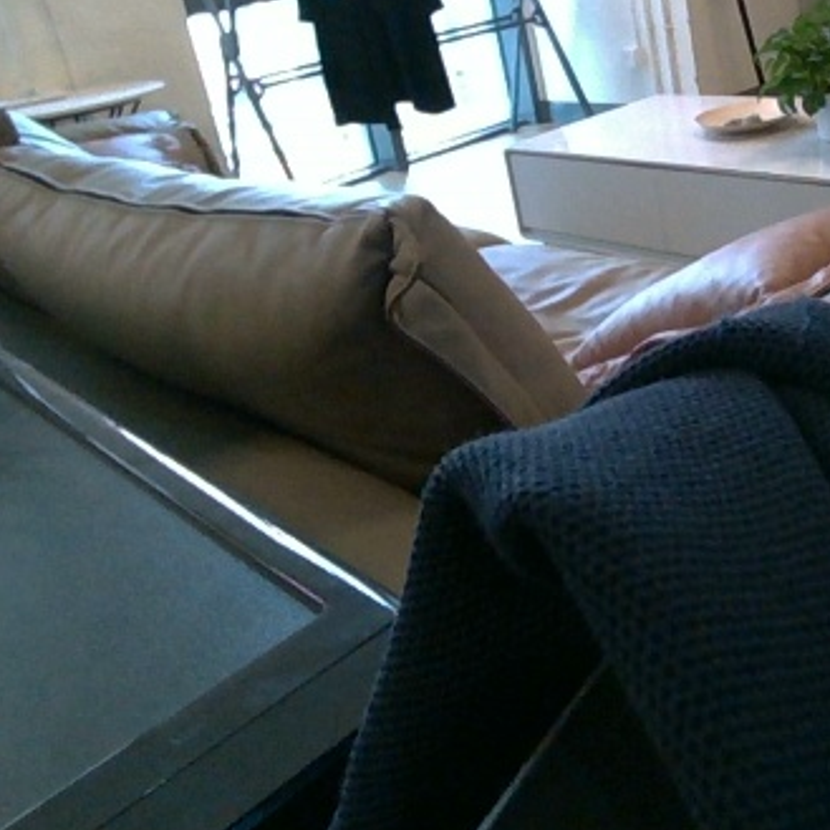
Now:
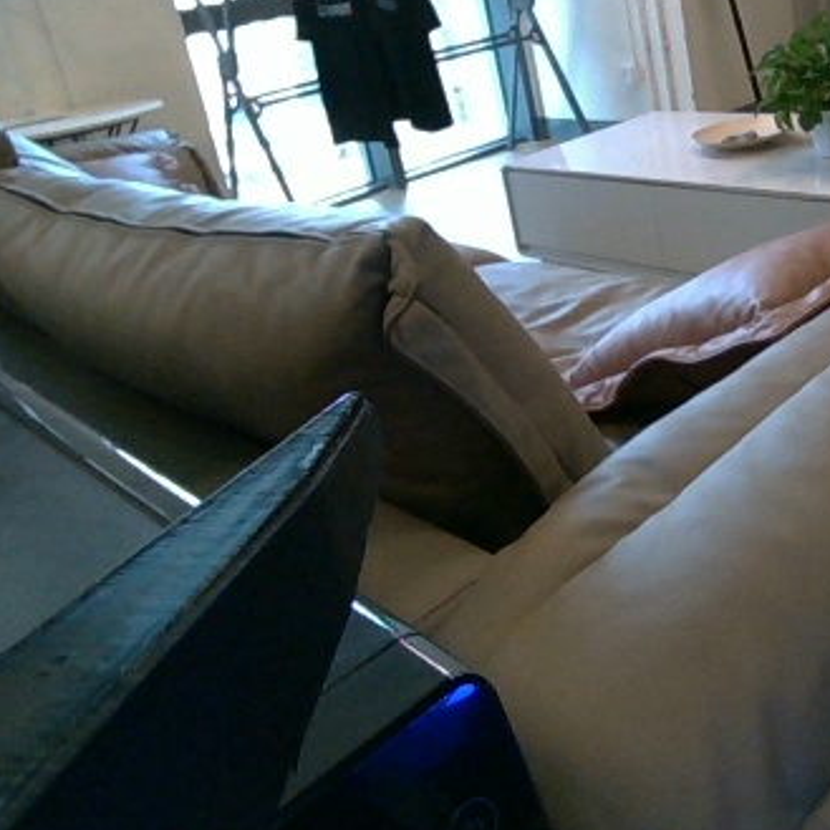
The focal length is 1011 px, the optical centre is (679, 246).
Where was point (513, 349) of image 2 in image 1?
[515, 329]
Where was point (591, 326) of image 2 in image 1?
[593, 308]
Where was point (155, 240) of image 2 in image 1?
[156, 219]
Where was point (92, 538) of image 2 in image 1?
[91, 515]
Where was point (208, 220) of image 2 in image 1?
[209, 199]
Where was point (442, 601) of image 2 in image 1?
hidden
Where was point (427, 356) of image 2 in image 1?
[429, 336]
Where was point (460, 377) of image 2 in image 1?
[462, 357]
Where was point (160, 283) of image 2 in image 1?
[160, 262]
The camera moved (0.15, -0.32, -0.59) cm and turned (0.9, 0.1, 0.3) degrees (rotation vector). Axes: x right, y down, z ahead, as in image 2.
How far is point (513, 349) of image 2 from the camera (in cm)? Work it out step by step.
Match in image 1: (515, 329)
Lens distortion: small
Without the rotation = (515, 329) rotated by (-0.9, -0.1, -0.3) degrees = (513, 346)
Shift in y = 346 - 349 = -3 px, too small to triangulate
Depth: about 74.5 cm
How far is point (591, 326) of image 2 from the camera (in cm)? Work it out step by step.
Match in image 1: (593, 308)
Lens distortion: small
Without the rotation = (593, 308) rotated by (-0.9, -0.1, -0.3) degrees = (591, 324)
Shift in y = 324 - 326 = -2 px, too small to triangulate
Depth: about 151.3 cm
